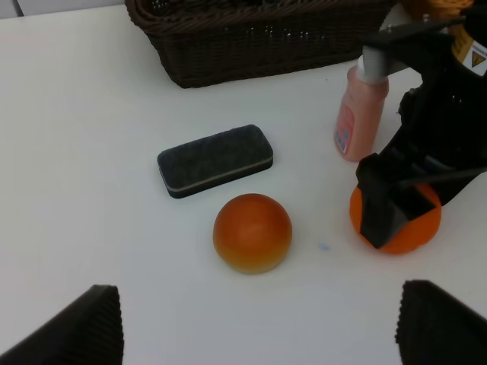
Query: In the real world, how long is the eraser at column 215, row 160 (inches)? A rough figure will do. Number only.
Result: 4
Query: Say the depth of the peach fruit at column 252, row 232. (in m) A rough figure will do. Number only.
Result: 0.38
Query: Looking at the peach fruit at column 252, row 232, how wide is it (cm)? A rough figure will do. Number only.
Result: 7
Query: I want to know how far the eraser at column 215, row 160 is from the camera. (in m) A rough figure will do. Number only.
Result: 0.46
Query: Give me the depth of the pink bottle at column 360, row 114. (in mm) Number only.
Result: 424
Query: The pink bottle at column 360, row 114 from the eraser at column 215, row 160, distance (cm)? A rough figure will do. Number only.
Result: 14
